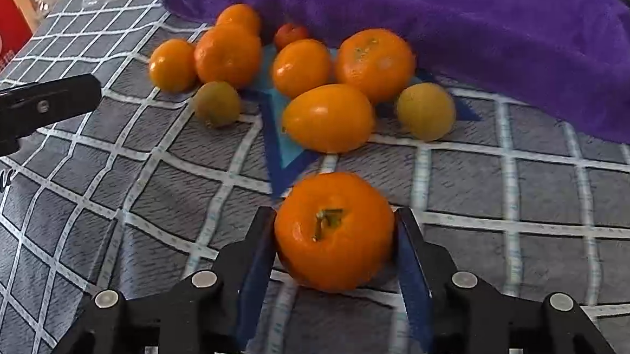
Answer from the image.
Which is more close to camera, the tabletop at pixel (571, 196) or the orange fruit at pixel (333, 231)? The orange fruit, I think.
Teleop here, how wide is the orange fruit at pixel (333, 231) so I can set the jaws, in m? 0.036 m
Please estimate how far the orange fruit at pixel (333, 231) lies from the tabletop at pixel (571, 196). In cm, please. ~11.9 cm
